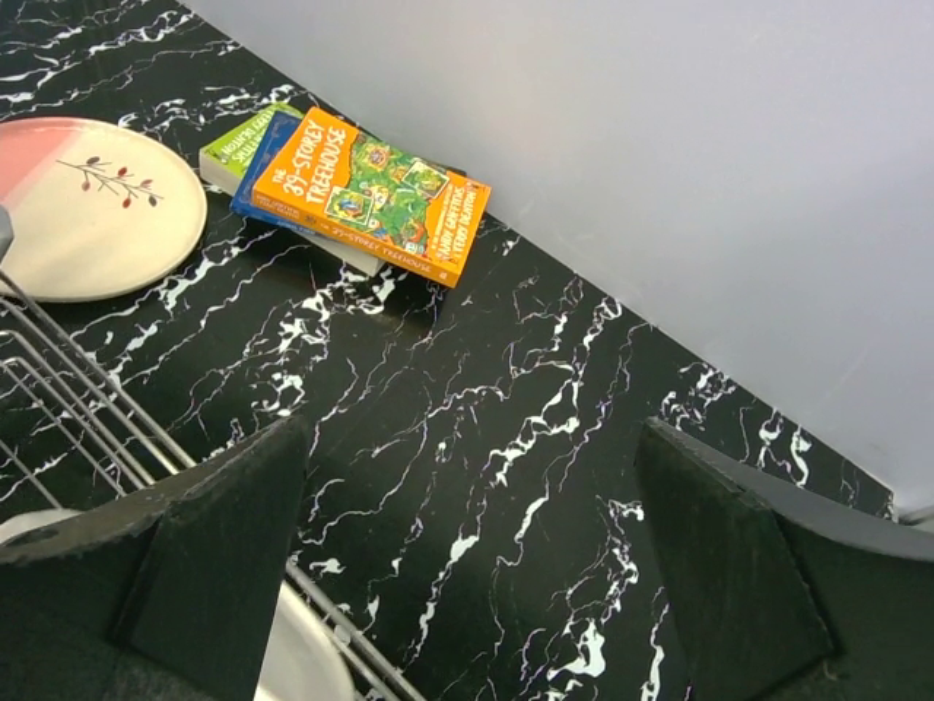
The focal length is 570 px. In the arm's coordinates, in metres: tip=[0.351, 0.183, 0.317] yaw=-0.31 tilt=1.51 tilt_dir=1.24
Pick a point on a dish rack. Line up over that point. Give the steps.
Dish rack: pixel (69, 422)
Spot straight below the gripper: (334, 641)
Gap right in the picture ≈ -0.204 m
Gap up in the picture ≈ 0.129 m
Picture right, in the arm's axes = (cos(yaw), sin(yaw)) = (cos(-0.31), sin(-0.31)) = (0.952, -0.305)
Picture up, in the arm's axes = (-sin(yaw), cos(yaw)) = (0.305, 0.952)
Move = gap right × picture right + gap up × picture up = -0.204 × (0.952, -0.305) + 0.129 × (0.305, 0.952) = (-0.155, 0.185) m
Goal = tip + move = (0.351, 0.183) + (-0.155, 0.185) = (0.196, 0.368) m
Distance to move = √((-0.155)² + 0.185²) = 0.241 m
Lined up before moving (within 0.02 m)? 0.241 ≥ 0.02, so no
